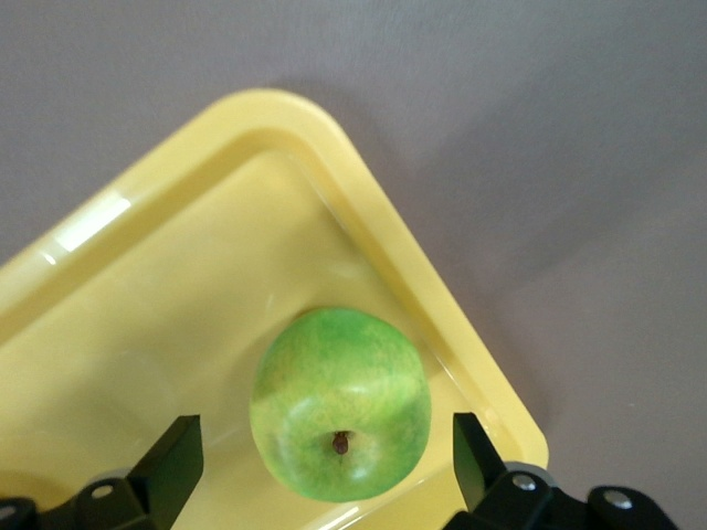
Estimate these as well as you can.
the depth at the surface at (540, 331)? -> 244 mm
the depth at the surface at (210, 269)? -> 206 mm
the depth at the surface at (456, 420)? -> 141 mm
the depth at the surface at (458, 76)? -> 195 mm
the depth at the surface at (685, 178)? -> 222 mm
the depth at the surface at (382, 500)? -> 268 mm
